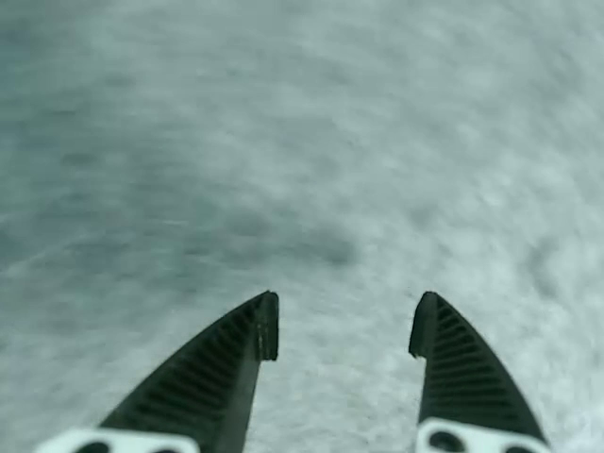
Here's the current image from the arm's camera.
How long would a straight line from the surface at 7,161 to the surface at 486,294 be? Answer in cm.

16.3

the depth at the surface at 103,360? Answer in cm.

14.6

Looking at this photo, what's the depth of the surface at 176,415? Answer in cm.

8.0

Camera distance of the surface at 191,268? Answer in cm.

14.1

